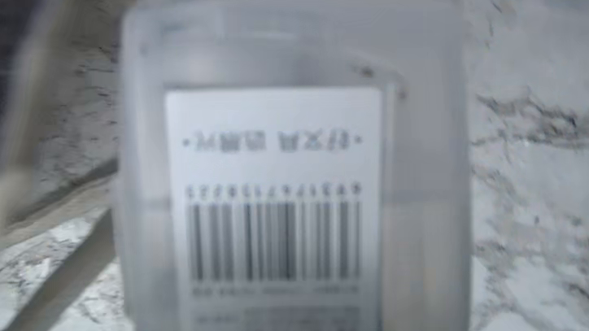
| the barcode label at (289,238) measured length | 2.1 cm |
